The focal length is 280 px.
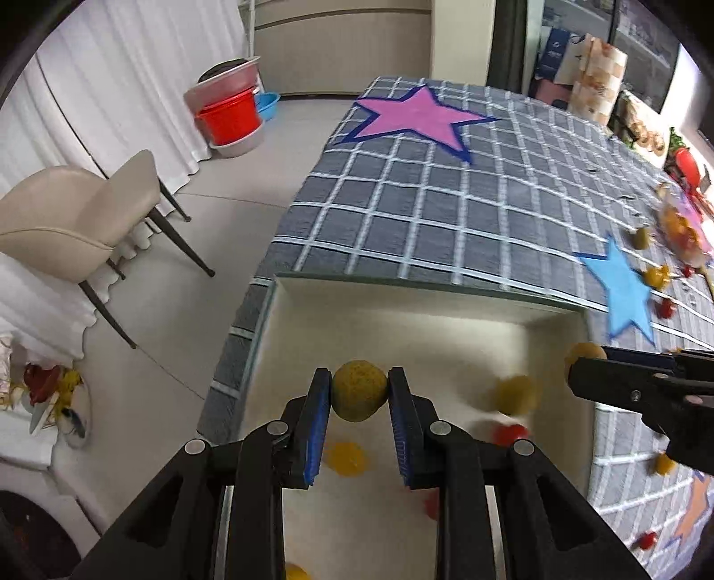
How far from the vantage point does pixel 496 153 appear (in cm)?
26.0

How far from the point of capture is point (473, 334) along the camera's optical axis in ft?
0.564

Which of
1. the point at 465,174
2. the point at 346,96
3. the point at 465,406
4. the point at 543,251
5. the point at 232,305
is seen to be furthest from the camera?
the point at 346,96

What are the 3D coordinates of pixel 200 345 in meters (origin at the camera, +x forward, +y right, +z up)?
(0.784, -0.521, -0.135)

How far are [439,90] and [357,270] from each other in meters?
0.381

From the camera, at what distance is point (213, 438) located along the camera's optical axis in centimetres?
15.6

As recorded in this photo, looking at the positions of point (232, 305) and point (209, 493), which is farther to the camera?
point (232, 305)

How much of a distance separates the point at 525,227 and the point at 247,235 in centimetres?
96.5

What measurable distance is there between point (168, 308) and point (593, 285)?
1.153 m

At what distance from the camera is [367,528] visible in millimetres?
123

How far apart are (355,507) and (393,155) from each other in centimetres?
31.1

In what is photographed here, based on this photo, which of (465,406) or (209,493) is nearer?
(209,493)

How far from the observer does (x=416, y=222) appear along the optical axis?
8.63 inches

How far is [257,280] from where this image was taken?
0.679ft

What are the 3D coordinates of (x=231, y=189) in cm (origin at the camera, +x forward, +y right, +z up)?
(110.3, -59.6, 53.6)

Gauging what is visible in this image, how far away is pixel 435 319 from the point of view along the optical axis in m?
0.179

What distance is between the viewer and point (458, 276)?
19.4 cm
